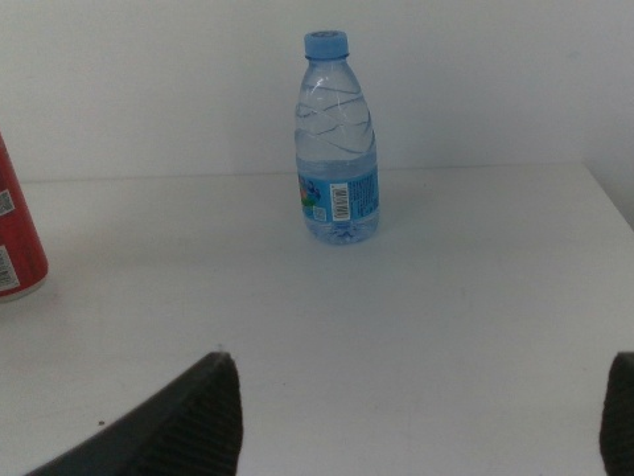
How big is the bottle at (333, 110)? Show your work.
Real size ≈ 16.7 cm
Edges: (328, 31), (342, 243)
Size in pixels = √((342 - 328)² + (243 - 31)²) = 212 px
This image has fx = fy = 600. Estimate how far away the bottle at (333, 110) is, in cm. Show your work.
Distance = focal length × real size / size in pixels = 600 × 16.7 / 212 = 47.3 cm
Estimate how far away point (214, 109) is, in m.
0.60
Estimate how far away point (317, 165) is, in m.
0.47
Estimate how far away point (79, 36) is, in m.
0.56
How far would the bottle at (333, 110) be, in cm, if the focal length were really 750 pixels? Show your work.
Distance = focal length × real size / size in pixels = 750 × 16.7 / 212 = 59.1 cm
